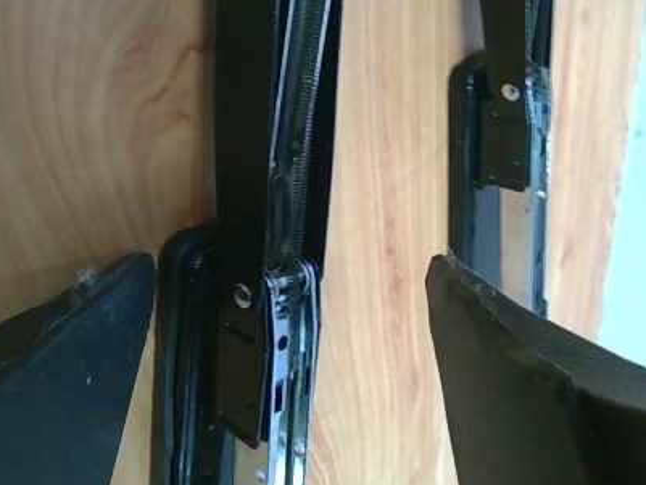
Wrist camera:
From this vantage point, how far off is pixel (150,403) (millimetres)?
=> 171
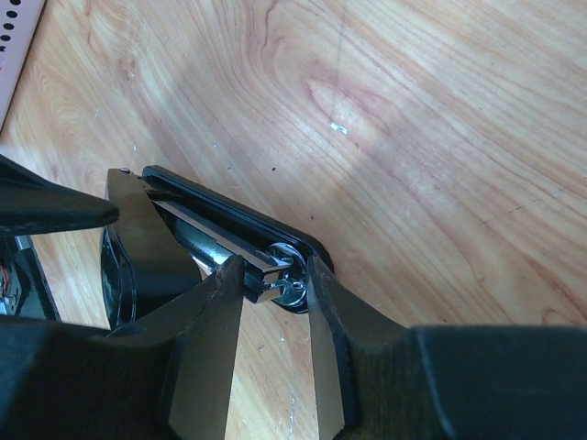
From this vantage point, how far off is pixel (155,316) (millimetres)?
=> 84
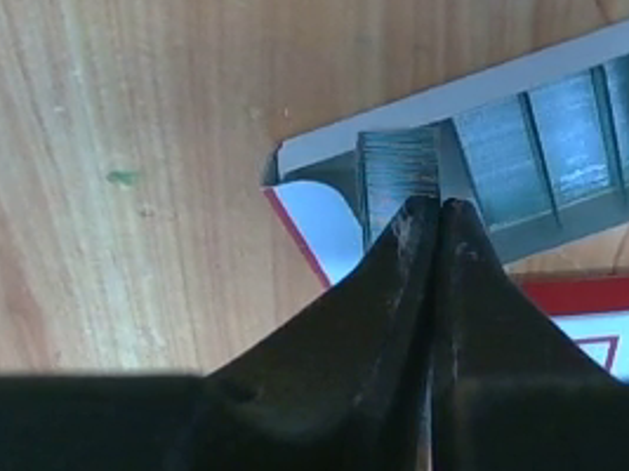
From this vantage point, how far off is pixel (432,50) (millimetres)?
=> 142
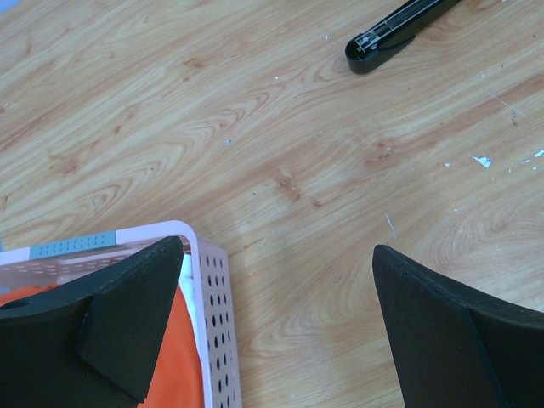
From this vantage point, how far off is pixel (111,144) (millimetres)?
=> 370
